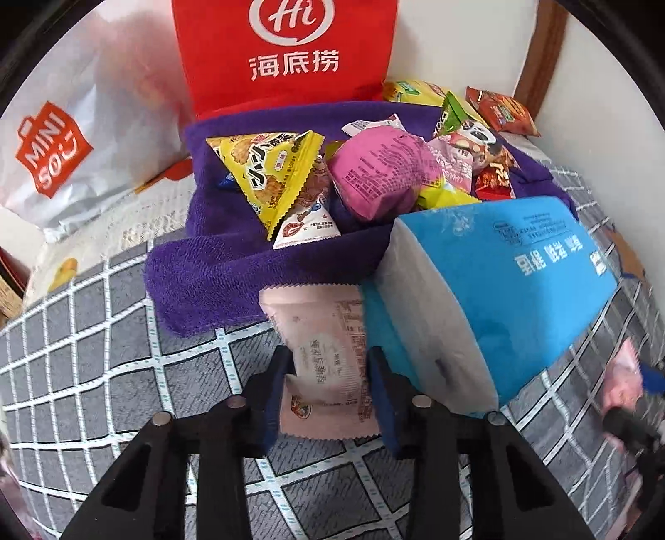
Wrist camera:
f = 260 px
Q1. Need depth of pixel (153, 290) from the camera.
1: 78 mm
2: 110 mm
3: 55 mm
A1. 2

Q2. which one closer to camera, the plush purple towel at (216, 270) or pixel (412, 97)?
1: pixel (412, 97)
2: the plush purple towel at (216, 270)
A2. 2

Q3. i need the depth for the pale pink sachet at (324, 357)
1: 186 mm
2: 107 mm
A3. 2

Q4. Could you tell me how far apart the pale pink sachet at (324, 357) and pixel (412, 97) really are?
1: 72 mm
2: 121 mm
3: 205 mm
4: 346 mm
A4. 4

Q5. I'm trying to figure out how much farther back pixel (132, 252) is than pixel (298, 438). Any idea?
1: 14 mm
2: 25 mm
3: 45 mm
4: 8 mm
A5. 3

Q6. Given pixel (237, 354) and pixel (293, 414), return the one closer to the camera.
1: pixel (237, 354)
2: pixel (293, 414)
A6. 2

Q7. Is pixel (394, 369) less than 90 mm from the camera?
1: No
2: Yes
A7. 1

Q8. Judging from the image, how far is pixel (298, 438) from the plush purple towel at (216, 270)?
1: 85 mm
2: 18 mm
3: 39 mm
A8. 1

